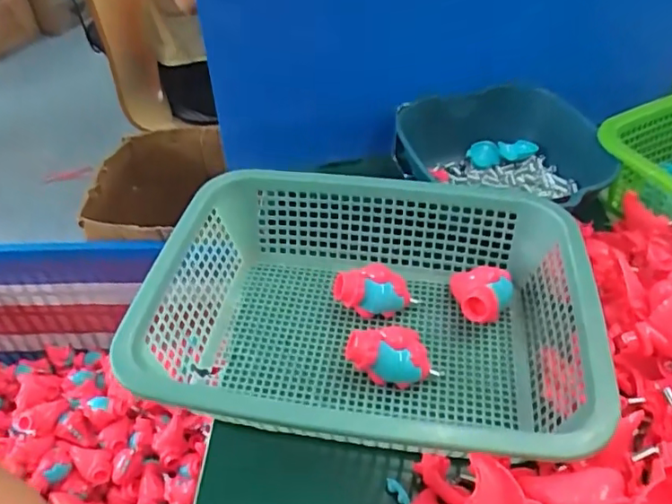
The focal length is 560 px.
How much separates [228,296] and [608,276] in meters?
0.352

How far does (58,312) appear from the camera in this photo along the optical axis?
1.126m

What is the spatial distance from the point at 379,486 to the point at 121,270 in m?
0.787

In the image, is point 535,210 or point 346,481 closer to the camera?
point 346,481

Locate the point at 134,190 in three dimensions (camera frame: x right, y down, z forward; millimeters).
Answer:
(-483, -147, 1334)

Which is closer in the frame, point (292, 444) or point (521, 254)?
point (292, 444)

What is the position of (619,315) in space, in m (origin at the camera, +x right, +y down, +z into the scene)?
(0.259, 0.058, 0.510)

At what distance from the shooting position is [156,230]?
1044 millimetres

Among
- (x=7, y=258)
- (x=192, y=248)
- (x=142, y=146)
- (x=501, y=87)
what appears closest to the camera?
(x=192, y=248)

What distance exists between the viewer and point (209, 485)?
439 millimetres

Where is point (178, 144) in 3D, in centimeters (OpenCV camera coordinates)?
(-36.2, -24.7, 128.5)

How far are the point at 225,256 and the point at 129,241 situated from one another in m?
0.574

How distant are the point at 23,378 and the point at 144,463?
0.931ft

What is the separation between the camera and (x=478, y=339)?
1.703 ft

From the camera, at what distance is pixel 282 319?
544mm

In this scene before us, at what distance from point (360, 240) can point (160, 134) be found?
0.870 meters

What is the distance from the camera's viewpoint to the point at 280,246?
1.905 ft

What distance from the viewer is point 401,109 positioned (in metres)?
0.658

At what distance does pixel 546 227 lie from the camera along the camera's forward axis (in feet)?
1.664

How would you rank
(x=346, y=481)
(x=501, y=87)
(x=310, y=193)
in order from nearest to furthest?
(x=346, y=481) < (x=310, y=193) < (x=501, y=87)

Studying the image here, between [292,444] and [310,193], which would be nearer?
[292,444]

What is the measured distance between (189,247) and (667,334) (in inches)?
15.57

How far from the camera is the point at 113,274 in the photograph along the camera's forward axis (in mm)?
1062
